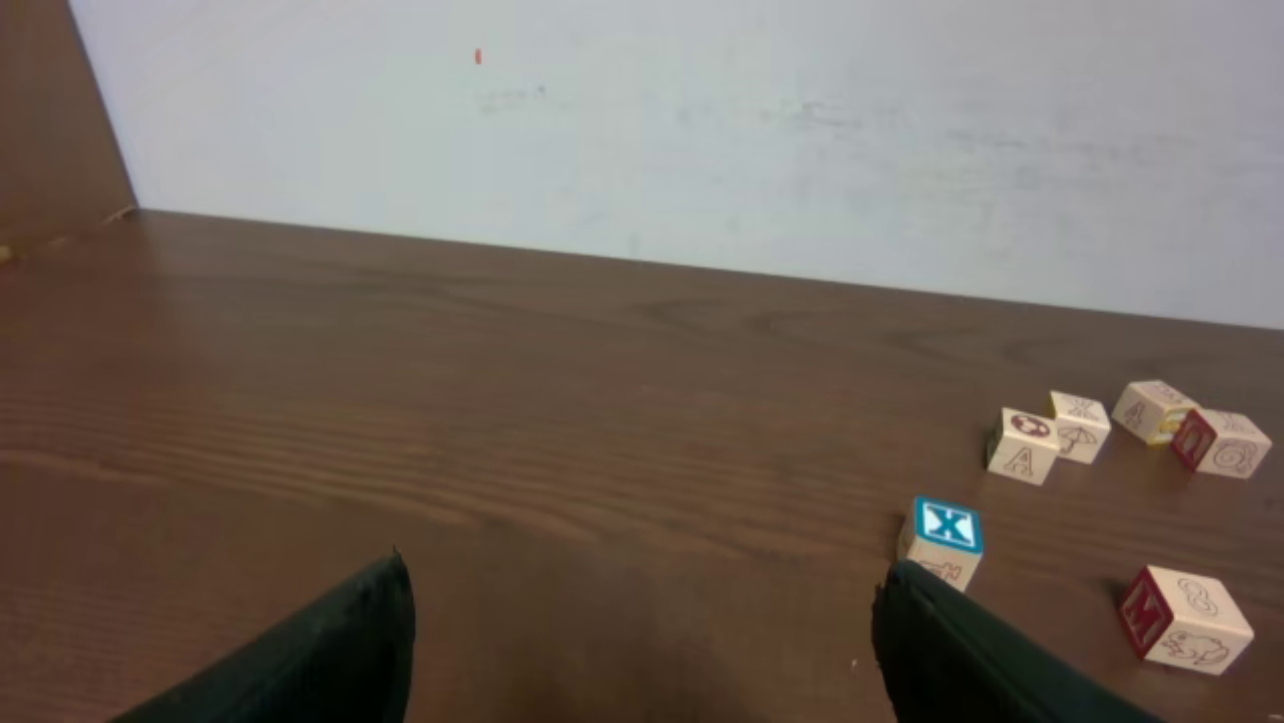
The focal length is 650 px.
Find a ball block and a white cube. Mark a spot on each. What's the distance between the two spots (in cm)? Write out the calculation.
Ball block: pixel (943, 543), depth ≈ 29.2 cm
White cube: pixel (1080, 414), depth ≈ 39.0 cm
Difference in the image plane ≈ 13.7 cm
Depth difference = 39.0 - 29.2 = 9.8 cm
Straight-line distance = sqrt(difference in the image plane^2 + depth difference^2) = sqrt(13.7^2 + 9.8^2) = 16.8 cm
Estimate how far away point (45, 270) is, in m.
0.520
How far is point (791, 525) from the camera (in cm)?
33.8
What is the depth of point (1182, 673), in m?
0.279
